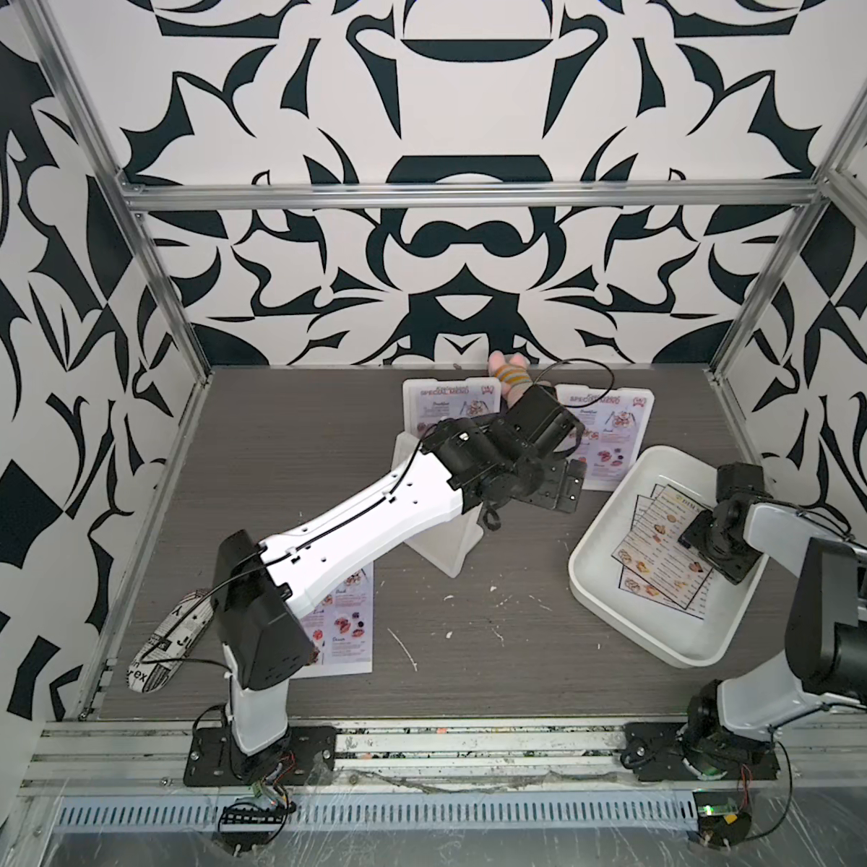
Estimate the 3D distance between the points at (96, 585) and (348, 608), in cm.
42.4
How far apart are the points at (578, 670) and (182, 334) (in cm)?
100.0
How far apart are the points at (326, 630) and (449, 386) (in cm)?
44.1
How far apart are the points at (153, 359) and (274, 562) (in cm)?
81.2
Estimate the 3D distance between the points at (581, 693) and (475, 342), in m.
0.724
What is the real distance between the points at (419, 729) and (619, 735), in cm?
28.3
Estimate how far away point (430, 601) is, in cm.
90.0
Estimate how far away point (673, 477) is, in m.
1.035
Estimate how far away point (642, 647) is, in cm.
83.5
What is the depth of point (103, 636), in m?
0.908
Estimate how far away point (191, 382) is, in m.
1.264
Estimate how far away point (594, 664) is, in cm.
83.2
